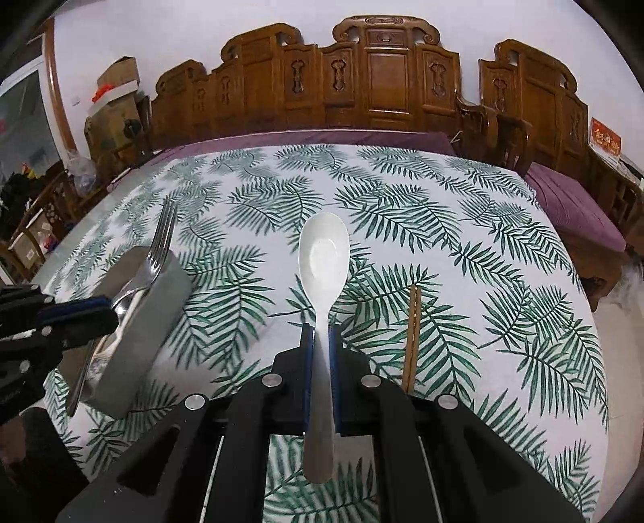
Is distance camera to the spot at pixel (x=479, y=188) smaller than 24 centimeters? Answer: No.
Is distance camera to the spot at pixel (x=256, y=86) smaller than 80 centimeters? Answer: No.
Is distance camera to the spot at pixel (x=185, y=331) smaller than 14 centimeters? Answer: No.
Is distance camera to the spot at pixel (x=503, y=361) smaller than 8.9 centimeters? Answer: No.
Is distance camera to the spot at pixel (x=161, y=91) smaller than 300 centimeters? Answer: Yes.
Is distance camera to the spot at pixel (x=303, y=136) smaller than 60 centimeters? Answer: No.
